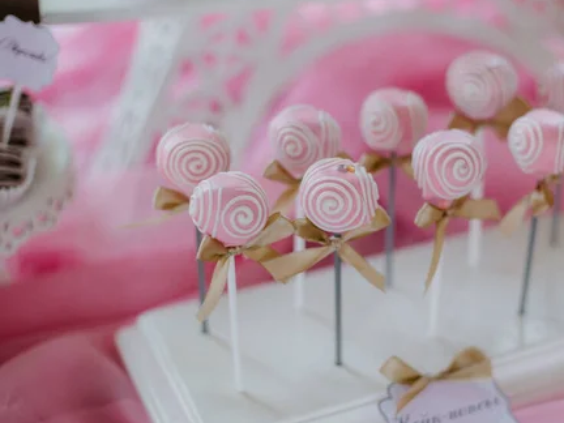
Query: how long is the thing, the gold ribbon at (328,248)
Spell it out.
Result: Seven centimetres.
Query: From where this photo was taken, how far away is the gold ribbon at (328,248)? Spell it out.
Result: Sixty-six centimetres.
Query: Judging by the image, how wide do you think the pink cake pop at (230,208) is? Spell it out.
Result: Four centimetres.
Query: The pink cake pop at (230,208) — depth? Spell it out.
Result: Sixty-two centimetres.
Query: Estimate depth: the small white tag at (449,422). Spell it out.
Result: Sixty-nine centimetres.
